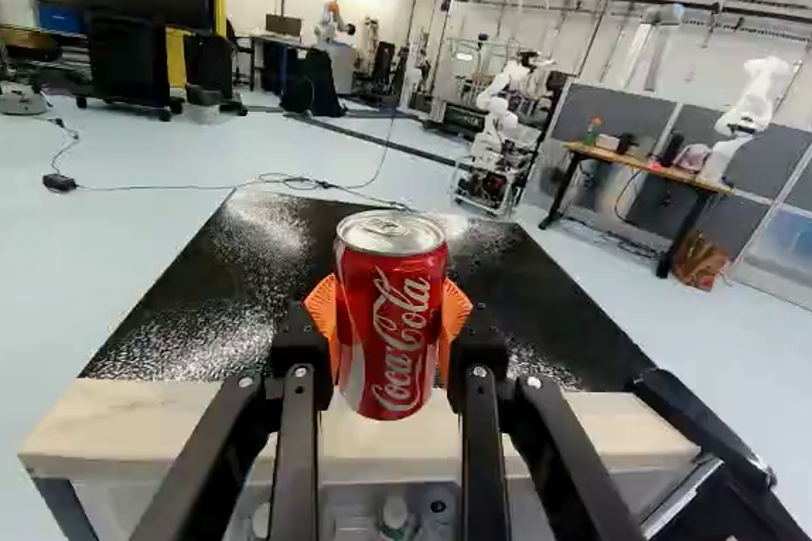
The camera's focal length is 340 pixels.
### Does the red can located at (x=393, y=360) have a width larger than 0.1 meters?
nope

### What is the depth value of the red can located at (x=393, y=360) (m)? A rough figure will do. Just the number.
0.17

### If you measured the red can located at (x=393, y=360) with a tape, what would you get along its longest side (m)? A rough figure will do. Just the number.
0.11

